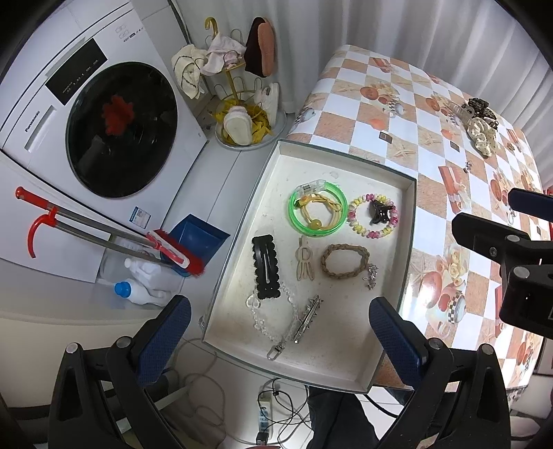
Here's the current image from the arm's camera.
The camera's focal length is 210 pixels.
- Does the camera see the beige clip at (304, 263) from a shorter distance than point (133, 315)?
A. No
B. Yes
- B.
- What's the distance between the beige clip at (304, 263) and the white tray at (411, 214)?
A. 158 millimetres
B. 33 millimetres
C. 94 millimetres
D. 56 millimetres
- A.
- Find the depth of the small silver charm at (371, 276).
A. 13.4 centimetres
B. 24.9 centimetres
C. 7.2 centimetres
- B.
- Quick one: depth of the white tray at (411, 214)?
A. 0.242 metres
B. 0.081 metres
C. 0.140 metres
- A.
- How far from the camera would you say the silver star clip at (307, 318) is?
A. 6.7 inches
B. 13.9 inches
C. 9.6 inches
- C.
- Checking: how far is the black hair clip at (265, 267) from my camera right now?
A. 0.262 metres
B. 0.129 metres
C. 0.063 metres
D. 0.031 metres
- A.
